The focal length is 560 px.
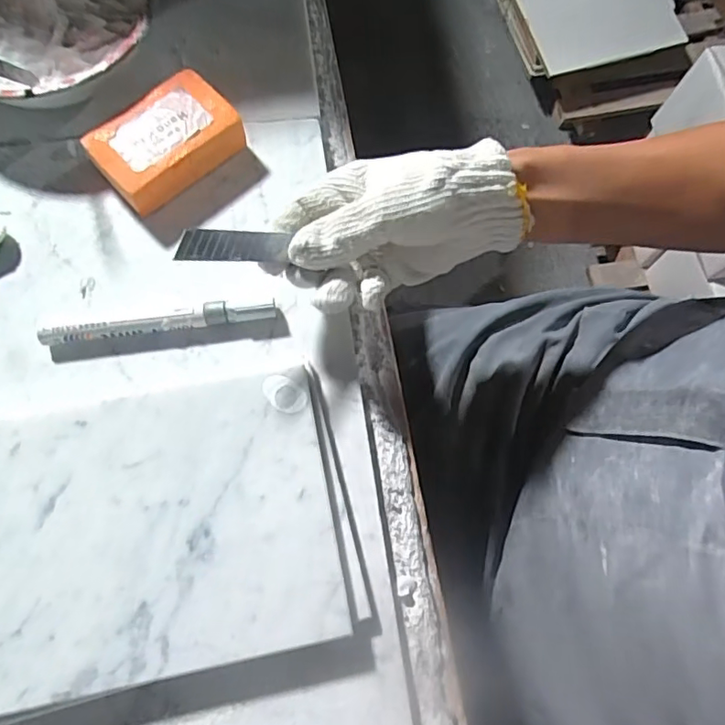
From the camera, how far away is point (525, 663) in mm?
402

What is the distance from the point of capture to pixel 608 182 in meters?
0.315

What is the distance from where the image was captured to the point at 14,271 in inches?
14.61

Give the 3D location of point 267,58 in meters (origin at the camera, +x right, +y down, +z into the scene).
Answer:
(-0.074, -0.238, 0.437)

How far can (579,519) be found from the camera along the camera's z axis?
35.0 centimetres

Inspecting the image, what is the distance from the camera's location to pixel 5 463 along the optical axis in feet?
1.024

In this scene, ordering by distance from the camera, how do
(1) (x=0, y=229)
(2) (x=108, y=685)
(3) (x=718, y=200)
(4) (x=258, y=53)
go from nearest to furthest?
(2) (x=108, y=685)
(3) (x=718, y=200)
(1) (x=0, y=229)
(4) (x=258, y=53)

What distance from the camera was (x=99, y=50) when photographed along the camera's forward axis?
0.389 meters

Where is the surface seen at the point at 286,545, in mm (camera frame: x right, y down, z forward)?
(-41, 99, 302)

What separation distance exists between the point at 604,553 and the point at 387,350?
0.593ft

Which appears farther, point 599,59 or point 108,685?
point 599,59

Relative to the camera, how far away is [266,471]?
0.315m

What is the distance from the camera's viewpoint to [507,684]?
0.421 metres

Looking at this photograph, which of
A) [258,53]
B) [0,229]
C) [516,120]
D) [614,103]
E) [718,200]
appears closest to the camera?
[718,200]

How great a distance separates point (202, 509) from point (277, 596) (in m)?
0.062

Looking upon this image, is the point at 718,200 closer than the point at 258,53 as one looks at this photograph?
Yes

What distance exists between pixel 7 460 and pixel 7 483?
1.3cm

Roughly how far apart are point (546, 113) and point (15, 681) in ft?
5.086

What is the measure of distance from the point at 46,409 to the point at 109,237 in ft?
0.399

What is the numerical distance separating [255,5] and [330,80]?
3.67 inches

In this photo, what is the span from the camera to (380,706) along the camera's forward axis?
296 mm

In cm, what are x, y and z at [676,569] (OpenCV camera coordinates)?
(15.9, 10.5, 28.3)

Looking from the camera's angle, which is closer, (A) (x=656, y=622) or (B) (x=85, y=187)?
(A) (x=656, y=622)
